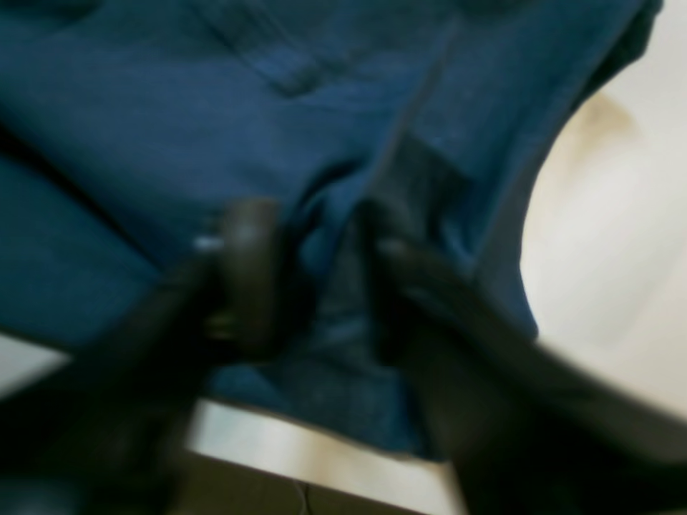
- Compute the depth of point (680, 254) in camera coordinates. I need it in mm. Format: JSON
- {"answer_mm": 212}
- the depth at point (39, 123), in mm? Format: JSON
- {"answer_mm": 120}
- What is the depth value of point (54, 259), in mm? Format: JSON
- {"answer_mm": 128}
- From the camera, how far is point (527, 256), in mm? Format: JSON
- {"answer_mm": 189}
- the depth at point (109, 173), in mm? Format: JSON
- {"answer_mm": 125}
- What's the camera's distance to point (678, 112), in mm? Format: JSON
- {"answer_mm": 212}
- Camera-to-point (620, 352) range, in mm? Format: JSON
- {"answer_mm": 203}
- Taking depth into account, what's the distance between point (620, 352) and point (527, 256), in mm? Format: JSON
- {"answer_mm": 71}
